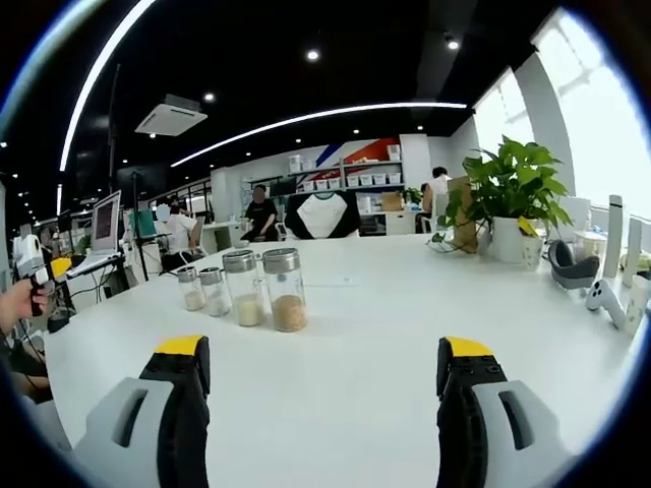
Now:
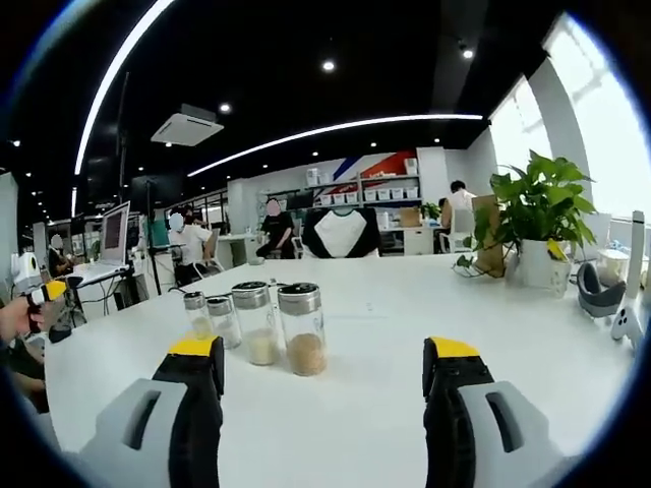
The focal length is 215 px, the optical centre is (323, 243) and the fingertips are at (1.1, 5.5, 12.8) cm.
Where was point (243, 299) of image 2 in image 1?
[233, 263]
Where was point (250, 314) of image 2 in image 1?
[239, 279]
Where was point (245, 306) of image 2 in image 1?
[234, 270]
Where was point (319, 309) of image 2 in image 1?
[299, 270]
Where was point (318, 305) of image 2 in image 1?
[298, 266]
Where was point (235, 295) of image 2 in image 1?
[225, 261]
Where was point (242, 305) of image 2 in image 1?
[232, 269]
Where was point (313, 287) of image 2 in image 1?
[293, 250]
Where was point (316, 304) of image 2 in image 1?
[296, 264]
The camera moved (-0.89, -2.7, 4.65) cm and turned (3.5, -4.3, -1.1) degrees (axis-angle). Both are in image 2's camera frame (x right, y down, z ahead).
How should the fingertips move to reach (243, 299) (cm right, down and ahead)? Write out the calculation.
In image 1: (233, 263)
Lens distortion: too large to triangulate
Depth ≈ 26.5 cm
Right of the camera ≈ -10.6 cm
Down from the camera ≈ 7.5 cm
Offset = (right, down, depth) − fingertips = (-10.6, 7.5, 26.5) − (1.1, 5.5, 12.8) = (-11.7, 2.0, 13.7) cm
Between the fingers? no
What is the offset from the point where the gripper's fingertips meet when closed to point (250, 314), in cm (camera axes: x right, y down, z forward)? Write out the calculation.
In image 1: (239, 279)
Lens distortion: too large to triangulate
Depth ≈ 26.7 cm
Right of the camera ≈ -9.8 cm
Down from the camera ≈ 9.7 cm
Offset = (right, down, depth) − fingertips = (-9.8, 9.7, 26.7) − (1.1, 5.5, 12.8) = (-10.9, 4.2, 13.9) cm
Between the fingers? no
